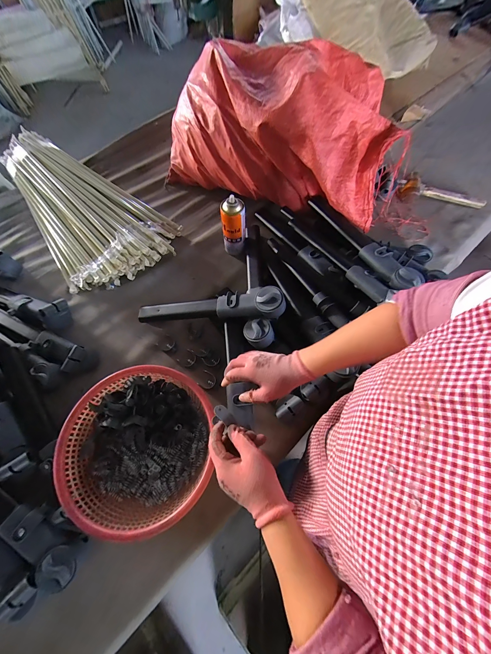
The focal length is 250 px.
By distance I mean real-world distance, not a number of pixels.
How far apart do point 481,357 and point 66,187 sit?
3.502 ft

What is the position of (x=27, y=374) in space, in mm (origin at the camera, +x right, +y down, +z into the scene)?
(-490, 106, 553)

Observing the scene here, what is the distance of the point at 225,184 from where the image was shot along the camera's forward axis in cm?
80.1

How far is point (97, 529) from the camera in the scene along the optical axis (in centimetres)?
42.4

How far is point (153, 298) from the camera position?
73.3 centimetres

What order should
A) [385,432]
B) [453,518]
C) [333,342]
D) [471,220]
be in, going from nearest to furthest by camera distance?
1. [453,518]
2. [385,432]
3. [333,342]
4. [471,220]

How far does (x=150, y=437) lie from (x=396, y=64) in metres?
1.592

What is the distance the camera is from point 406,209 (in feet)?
2.703

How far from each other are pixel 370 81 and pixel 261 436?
1.015 meters

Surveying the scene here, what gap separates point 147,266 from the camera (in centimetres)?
74.5

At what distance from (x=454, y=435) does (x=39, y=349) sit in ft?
2.589

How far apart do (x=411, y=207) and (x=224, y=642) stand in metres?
1.831

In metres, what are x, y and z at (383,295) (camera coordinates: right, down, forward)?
(0.310, -0.071, 0.554)

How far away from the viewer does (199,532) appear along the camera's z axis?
20.58 inches

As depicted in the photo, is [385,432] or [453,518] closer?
[453,518]

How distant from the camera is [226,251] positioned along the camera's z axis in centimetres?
78.6

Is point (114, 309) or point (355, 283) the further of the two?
point (114, 309)

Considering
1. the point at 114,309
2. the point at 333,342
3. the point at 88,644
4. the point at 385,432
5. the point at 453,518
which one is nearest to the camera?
the point at 453,518

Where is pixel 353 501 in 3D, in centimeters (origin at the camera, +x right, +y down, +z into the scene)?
(9.7, 15.6, 22.0)

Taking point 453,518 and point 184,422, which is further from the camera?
point 184,422

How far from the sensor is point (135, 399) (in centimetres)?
55.4

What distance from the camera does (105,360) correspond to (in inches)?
25.54

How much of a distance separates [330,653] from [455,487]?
0.730 ft
